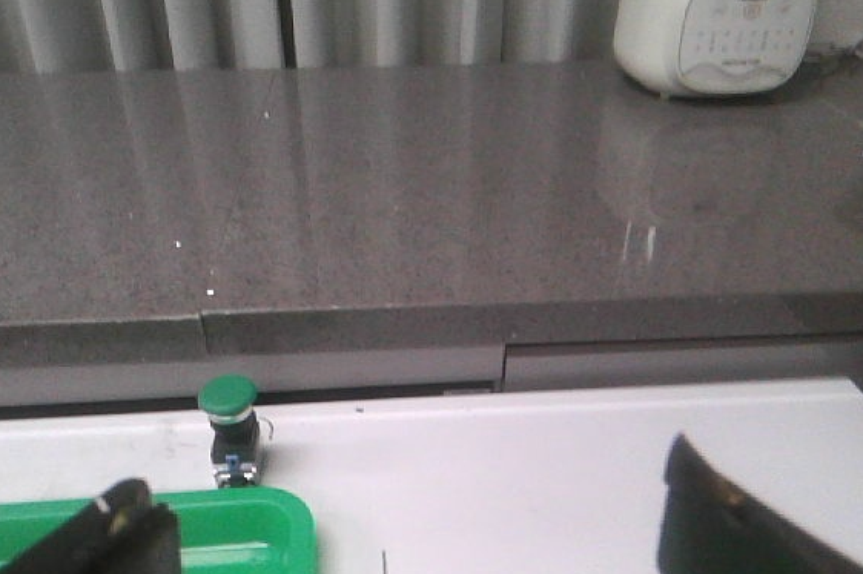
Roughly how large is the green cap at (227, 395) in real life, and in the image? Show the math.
Actual size ≈ 3.8 cm
Edge pixels: (198, 395), (255, 395)
Size in pixels = 255 − 198 = 57 px
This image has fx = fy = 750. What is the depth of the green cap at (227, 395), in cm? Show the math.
Depth = focal length × actual size / size in pixels = 750 × 3.8 / 57 = 50.0 cm
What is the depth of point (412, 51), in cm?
109.6
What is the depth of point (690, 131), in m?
0.847
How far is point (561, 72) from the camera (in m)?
1.051
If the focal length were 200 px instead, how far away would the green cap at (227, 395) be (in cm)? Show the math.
Depth = focal length × actual size / size in pixels = 200 × 3.8 / 57 = 13.3 cm
